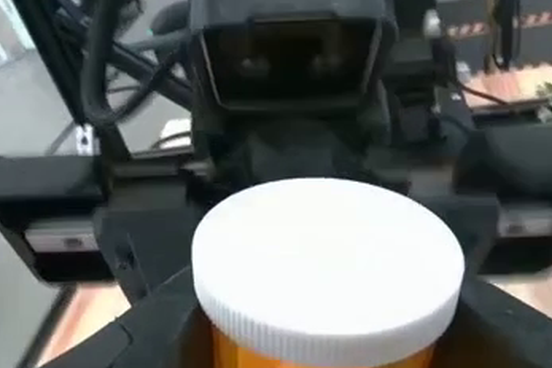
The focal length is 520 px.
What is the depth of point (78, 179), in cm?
15.0
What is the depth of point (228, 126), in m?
0.158
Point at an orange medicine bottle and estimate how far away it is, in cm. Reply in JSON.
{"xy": [326, 260], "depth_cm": 8.2}
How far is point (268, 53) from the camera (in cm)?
13.6
